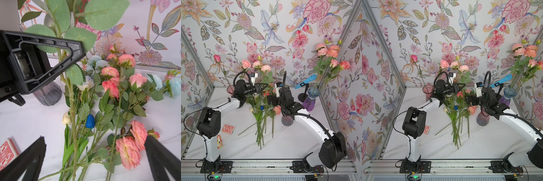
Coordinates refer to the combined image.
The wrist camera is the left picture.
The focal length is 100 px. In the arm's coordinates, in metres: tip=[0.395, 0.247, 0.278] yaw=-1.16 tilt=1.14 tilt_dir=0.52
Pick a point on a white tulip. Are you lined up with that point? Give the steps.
White tulip: pixel (66, 119)
Spot straight below the gripper: (113, 163)
Error right in the picture ≈ -0.157 m
Error up in the picture ≈ 0.123 m
Picture right, in the arm's axes = (cos(yaw), sin(yaw)) = (cos(-1.16), sin(-1.16)) = (0.399, -0.917)
Picture up, in the arm's axes = (-sin(yaw), cos(yaw)) = (0.917, 0.399)
Move = error right × picture right + error up × picture up = -0.157 × (0.399, -0.917) + 0.123 × (0.917, 0.399) = (0.050, 0.193) m
Target = tip + move = (0.395, 0.247) + (0.050, 0.193) = (0.445, 0.440) m
Distance to move = √(0.050² + 0.193²) = 0.199 m
Lined up (within 0.02 m)? 0.199 ≥ 0.02, so no
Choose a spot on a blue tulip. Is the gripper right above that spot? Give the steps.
Blue tulip: pixel (90, 121)
Spot straight below the gripper: (113, 163)
Error right in the picture ≈ -0.066 m
Error up in the picture ≈ 0.108 m
Picture right, in the arm's axes = (cos(yaw), sin(yaw)) = (cos(-1.16), sin(-1.16)) = (0.399, -0.917)
Picture up, in the arm's axes = (-sin(yaw), cos(yaw)) = (0.917, 0.399)
Move = error right × picture right + error up × picture up = -0.066 × (0.399, -0.917) + 0.108 × (0.917, 0.399) = (0.073, 0.104) m
Target = tip + move = (0.395, 0.247) + (0.073, 0.104) = (0.468, 0.351) m
Distance to move = √(0.073² + 0.104²) = 0.127 m
Lined up (within 0.02 m)? 0.127 ≥ 0.02, so no
